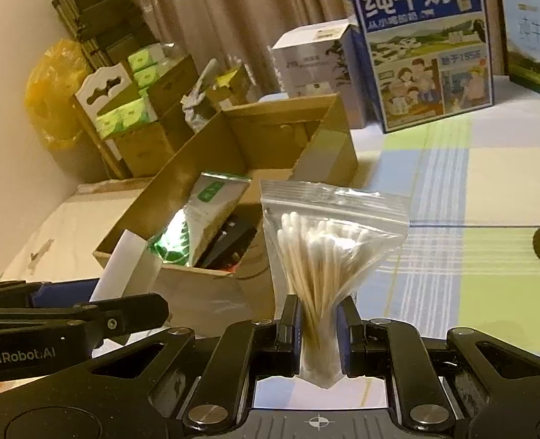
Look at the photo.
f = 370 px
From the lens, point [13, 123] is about 1387 mm away.
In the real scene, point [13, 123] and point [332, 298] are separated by 1798 mm, point to point.
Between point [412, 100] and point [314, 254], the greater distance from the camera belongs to point [412, 100].
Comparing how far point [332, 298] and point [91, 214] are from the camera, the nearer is point [332, 298].
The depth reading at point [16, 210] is 1455 mm.
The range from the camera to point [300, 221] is 147 mm.
